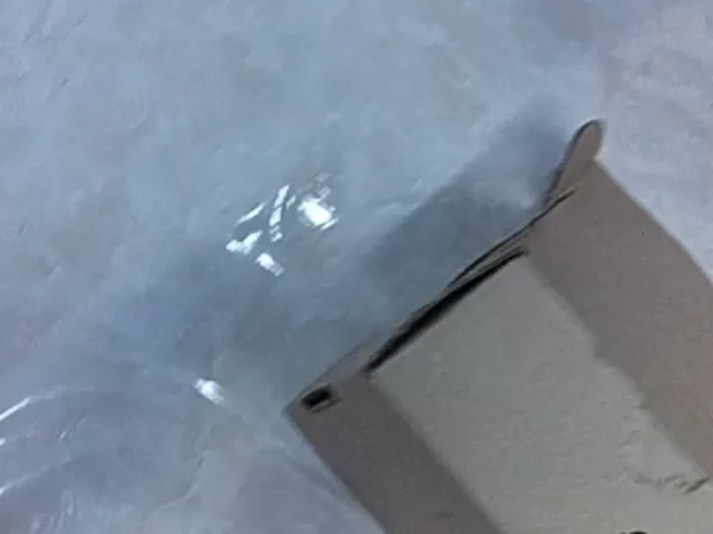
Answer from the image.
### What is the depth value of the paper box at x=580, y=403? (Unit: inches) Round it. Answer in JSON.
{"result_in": 6}

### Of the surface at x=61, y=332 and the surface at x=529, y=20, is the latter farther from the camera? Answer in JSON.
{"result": true}

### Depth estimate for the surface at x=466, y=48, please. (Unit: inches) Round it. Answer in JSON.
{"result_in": 12}

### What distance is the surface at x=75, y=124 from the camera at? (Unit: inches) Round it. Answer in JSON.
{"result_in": 9}

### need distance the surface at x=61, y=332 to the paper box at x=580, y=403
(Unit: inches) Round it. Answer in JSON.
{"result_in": 6}

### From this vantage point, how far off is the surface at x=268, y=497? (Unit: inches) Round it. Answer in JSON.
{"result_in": 8}

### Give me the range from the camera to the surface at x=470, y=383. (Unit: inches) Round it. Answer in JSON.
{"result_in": 6}

